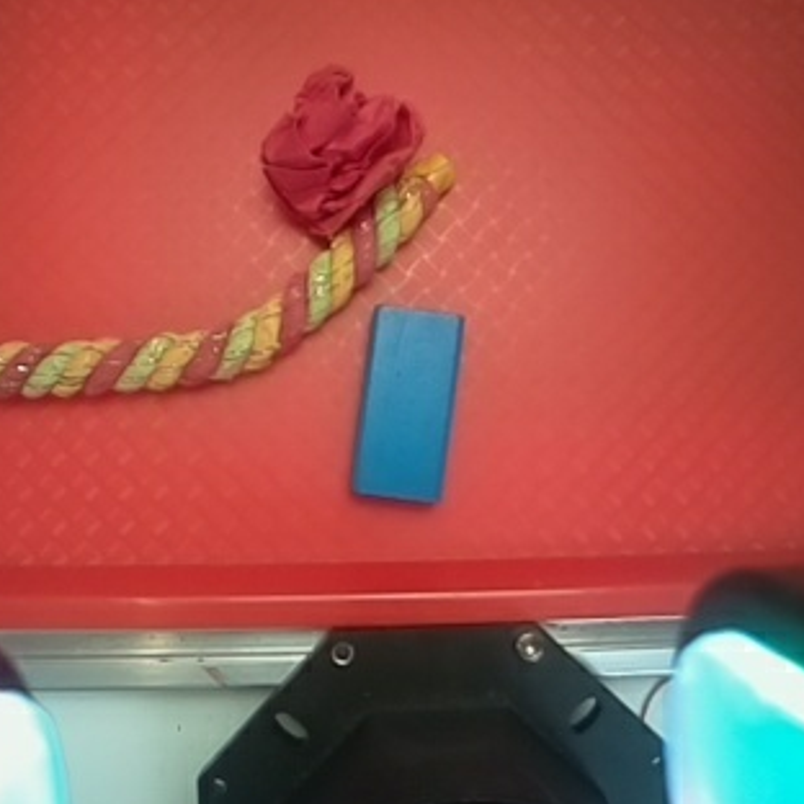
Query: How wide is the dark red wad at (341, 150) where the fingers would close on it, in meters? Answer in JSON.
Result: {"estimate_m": 0.04}
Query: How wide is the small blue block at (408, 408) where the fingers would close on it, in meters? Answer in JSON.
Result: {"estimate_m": 0.03}
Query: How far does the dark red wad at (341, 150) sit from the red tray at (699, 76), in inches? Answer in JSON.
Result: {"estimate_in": 5}
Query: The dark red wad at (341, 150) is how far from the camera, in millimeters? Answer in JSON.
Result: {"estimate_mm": 255}
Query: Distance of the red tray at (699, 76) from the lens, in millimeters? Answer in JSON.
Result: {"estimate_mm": 287}
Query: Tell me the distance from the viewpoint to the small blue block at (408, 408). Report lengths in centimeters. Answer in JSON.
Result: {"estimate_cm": 27}
